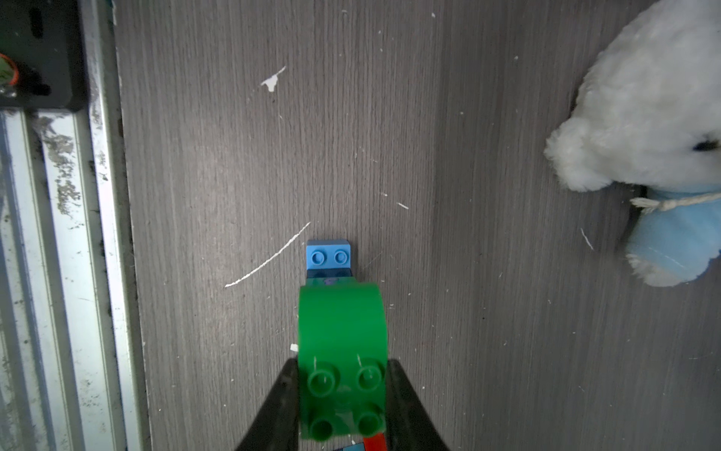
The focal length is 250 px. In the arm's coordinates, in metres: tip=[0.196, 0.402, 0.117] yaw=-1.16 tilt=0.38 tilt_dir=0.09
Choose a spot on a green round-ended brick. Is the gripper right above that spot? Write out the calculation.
Green round-ended brick: at (343, 324)
Going straight down, the gripper lands at: (349, 371)
Error right in the picture ≈ -0.003 m
Error up in the picture ≈ 0.020 m
Picture right, in the arm's axes = (cos(yaw), sin(yaw)) = (cos(-1.16), sin(-1.16)) = (0.399, -0.917)
Picture up, in the arm's axes = (-sin(yaw), cos(yaw)) = (0.917, 0.399)
Move = error right · picture right + error up · picture up = -0.003 · (0.399, -0.917) + 0.020 · (0.917, 0.399) = (0.017, 0.011) m
New position = tip + move = (0.196, 0.402) + (0.017, 0.011) = (0.213, 0.413) m
Distance to move = √(0.017² + 0.011²) = 0.02025 m
Lined up (within 0.02 m)? 0.02025 ≥ 0.02, so no
